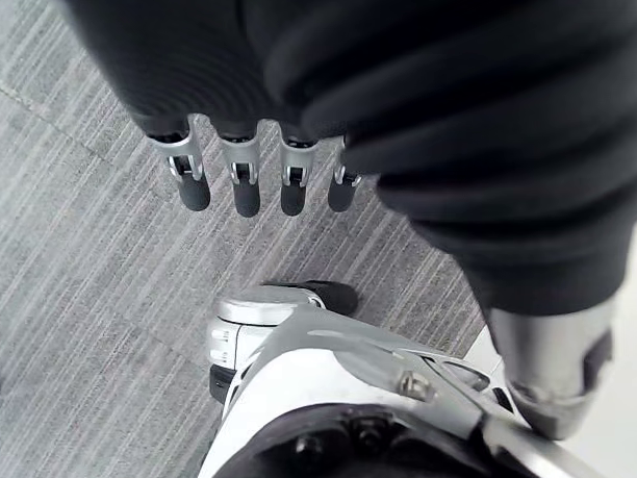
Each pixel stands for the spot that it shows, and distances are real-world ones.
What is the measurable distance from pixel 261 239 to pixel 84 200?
0.299 meters

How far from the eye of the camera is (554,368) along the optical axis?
7.6 centimetres

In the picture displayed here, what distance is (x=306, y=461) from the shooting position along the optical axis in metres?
0.066

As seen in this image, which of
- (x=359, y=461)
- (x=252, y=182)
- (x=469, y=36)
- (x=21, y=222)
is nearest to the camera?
(x=469, y=36)

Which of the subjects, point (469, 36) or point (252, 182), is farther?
point (252, 182)

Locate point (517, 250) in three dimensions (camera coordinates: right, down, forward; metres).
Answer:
(0.038, 0.002, 0.060)

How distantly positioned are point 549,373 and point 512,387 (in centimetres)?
1.2

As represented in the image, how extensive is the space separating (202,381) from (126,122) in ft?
1.515

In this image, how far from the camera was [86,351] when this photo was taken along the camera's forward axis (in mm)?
539

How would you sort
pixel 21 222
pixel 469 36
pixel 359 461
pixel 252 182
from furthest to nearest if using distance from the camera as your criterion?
pixel 21 222, pixel 252 182, pixel 359 461, pixel 469 36

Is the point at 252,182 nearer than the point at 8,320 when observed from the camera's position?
Yes

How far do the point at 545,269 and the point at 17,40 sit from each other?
0.808 meters

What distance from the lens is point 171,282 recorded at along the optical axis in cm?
54.0

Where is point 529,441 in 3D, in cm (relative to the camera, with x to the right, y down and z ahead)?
(5.6, 5.3, 8.1)

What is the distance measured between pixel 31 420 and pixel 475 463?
770 mm

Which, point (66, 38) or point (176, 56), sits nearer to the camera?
point (176, 56)

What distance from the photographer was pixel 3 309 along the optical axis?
0.530m

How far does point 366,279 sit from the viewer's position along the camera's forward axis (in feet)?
1.844

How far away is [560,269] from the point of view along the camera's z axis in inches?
2.45

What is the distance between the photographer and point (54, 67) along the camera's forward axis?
0.538 metres

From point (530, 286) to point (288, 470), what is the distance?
0.208 ft

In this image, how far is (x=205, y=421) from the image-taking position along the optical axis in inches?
21.95

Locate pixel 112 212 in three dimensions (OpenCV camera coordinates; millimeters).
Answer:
(-344, -44, 536)
